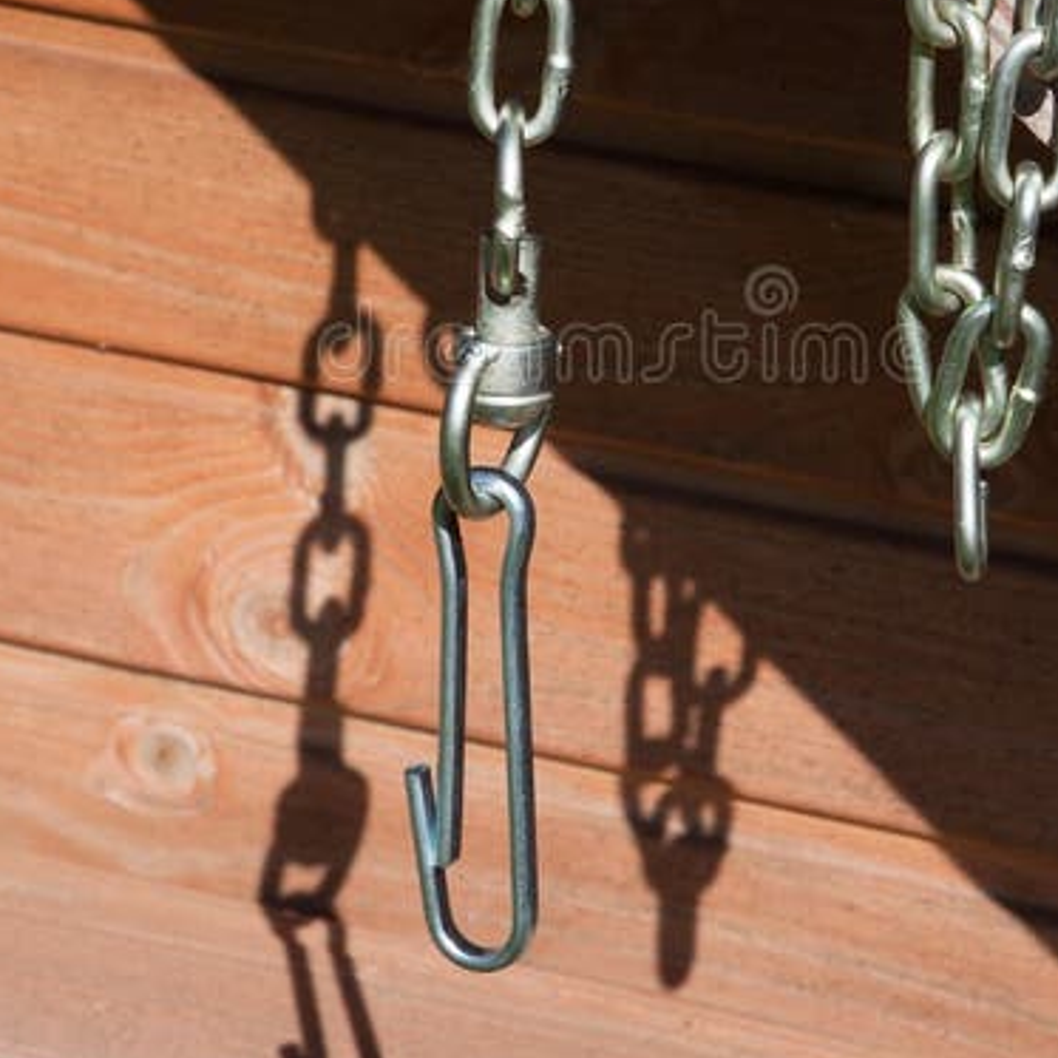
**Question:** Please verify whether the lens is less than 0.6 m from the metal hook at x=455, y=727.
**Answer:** no

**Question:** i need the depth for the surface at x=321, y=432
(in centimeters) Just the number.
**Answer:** 131

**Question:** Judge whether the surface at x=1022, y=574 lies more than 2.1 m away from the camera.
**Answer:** no

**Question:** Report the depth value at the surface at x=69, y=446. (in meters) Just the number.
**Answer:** 1.34

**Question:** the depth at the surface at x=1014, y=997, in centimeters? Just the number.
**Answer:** 130

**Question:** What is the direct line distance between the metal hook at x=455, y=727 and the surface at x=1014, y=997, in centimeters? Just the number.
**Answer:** 45

